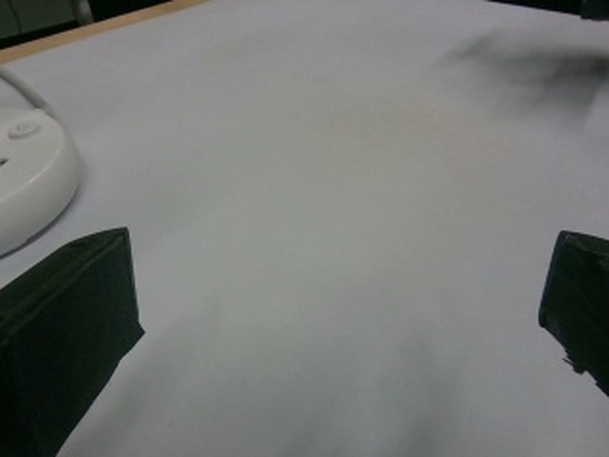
How far into the scene is point (44, 286), counting from the camera? Answer in a sentence.

The camera sees point (44, 286) at a depth of 2.6 in.

At what distance from the camera does point (288, 408) appear? Answer in a sentence.

Relative to the camera, point (288, 408) sits at a depth of 5.9 in.

Is the distance from the camera to point (552, 288) smaller than the distance from the camera to point (353, 179)? Write 1 for yes and 0 for no.

1

Give me the range from the camera to point (413, 339). Answer in a sentence.

In this image, the depth of point (413, 339) is roughly 6.8 in.

Along the viewing direction, how far away is point (457, 307)? Answer in a sentence.

The distance from the camera to point (457, 307) is 7.3 in.

Distance from camera to point (328, 307): does it exceed 5 in? Write 1 for yes and 0 for no.

1

